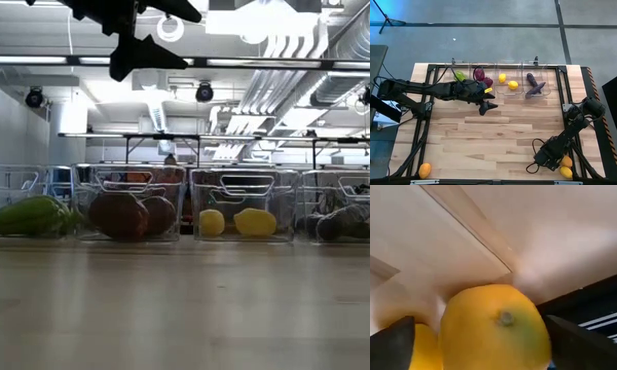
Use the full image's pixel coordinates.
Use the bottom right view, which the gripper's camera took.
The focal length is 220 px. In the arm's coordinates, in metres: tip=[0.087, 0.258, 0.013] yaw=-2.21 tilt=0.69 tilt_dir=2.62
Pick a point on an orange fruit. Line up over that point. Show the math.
Orange fruit: pixel (493, 341)
Spot straight below the gripper: (485, 324)
Gap right in the picture ≈ 0.001 m
Gap up in the picture ≈ 0.014 m, after correcting for the viewing angle (in raw pixels, the point is below the landing spot)
Picture right, in the arm's axes = (cos(yaw), sin(yaw)) = (cos(-2.21), sin(-2.21)) = (-0.597, -0.803)
Picture up, in the arm's axes = (-sin(yaw), cos(yaw)) = (0.803, -0.597)
Move = gap right * picture right + gap up * picture up = 0.001 * (-0.597, -0.803) + 0.014 * (0.803, -0.597) = (0.011, -0.009) m
New position = tip + move = (0.087, 0.258) + (0.011, -0.009) = (0.098, 0.249) m
Distance to move = sqrt(0.011^2 + (-0.009)^2) = 0.014 m
Lined up already (within 0.02 m)? 0.014 < 0.02, so yes
